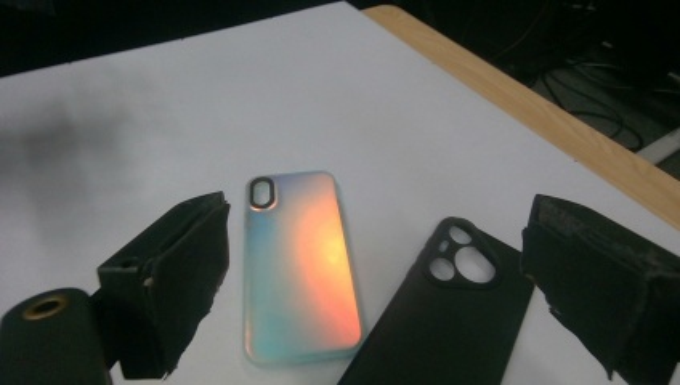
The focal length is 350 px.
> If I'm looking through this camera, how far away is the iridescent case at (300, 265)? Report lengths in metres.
~0.25 metres
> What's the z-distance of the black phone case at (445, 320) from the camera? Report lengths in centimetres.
~22 centimetres
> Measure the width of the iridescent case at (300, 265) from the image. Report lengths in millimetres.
~75 millimetres
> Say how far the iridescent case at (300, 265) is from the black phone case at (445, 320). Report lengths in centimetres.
~10 centimetres
